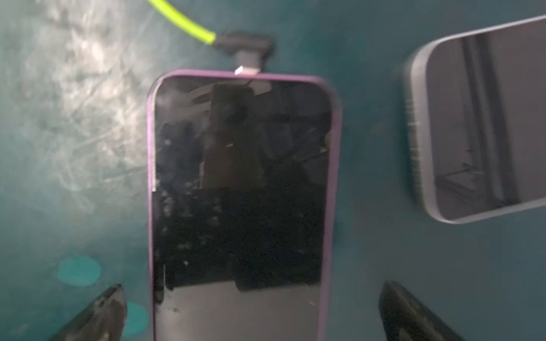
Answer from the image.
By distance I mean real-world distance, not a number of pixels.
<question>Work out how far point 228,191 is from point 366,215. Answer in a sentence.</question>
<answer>The estimated distance from point 366,215 to point 228,191 is 2.5 inches.</answer>
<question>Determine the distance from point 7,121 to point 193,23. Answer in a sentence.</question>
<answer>The distance of point 7,121 from point 193,23 is about 3.2 inches.</answer>
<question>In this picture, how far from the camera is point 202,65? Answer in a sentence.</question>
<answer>Point 202,65 appears at a camera distance of 3.9 inches.</answer>
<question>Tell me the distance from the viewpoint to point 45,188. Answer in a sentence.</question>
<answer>Point 45,188 appears at a camera distance of 3.9 inches.</answer>
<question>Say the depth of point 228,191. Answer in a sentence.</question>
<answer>Point 228,191 appears at a camera distance of 4.3 inches.</answer>
